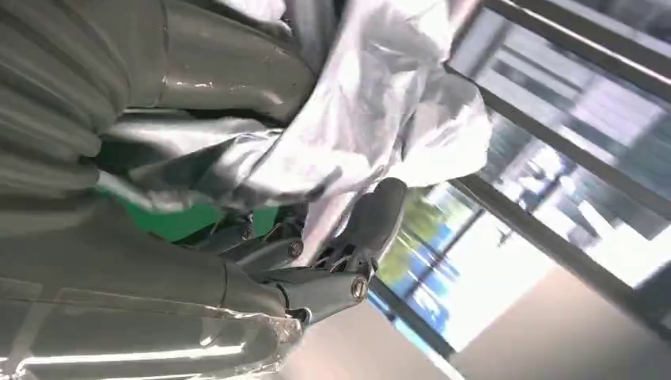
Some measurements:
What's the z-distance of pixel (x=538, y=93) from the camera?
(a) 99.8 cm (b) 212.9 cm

(b)

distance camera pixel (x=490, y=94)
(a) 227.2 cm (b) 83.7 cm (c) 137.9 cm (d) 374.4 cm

(a)

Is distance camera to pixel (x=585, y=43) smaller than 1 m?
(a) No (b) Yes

(a)

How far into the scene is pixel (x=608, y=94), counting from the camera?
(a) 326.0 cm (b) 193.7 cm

(b)

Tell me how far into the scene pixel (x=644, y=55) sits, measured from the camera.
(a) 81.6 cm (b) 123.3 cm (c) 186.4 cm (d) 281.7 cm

(c)

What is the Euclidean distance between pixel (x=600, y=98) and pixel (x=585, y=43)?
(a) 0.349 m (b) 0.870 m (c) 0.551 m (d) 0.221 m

(a)

